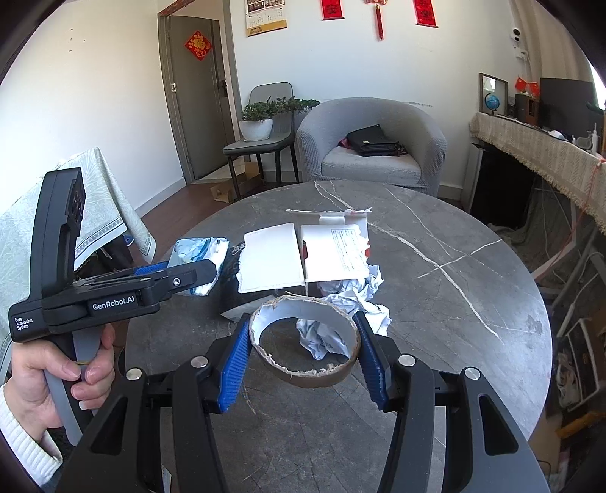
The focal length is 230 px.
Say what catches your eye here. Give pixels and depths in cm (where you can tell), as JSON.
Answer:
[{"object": "brown cardboard tape ring", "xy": [305, 341]}, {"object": "torn white cardboard box", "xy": [303, 250], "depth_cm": 18.9}]

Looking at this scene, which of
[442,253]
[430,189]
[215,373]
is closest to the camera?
[215,373]

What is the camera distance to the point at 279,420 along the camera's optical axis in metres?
0.124

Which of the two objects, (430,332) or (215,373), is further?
(430,332)

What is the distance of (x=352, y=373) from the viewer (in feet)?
0.483

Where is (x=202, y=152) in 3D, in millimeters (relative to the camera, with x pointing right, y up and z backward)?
(-1116, 1145, -2233)

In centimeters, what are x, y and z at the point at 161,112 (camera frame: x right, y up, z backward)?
(-136.0, 138.6, -162.6)

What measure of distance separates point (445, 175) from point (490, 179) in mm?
388

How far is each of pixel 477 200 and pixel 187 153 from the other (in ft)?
8.536

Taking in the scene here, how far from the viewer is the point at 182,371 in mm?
66

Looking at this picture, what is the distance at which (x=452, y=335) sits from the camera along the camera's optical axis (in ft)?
0.510

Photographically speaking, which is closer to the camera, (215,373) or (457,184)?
(215,373)

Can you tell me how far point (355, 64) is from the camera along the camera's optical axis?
1110mm

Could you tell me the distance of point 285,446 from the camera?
0.109m

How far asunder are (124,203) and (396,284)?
73.5 cm

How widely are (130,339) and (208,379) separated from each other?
0.180 metres

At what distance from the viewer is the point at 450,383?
63 mm

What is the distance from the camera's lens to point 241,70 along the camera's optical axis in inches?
52.15
